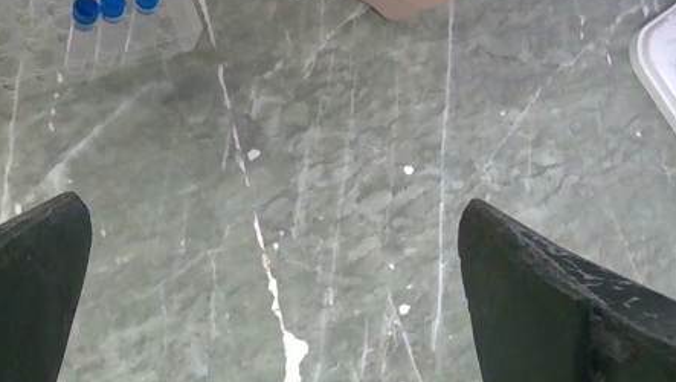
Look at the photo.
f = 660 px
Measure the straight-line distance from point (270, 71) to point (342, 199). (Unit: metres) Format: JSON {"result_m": 0.099}
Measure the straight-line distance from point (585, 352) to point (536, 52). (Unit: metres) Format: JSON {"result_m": 0.485}
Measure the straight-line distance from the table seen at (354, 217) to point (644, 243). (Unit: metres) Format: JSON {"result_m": 0.249}
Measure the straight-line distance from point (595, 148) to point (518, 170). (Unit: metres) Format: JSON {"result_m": 0.081}
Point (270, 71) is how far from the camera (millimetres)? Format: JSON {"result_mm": 442}
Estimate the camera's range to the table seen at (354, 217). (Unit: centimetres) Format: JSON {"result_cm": 44.5}
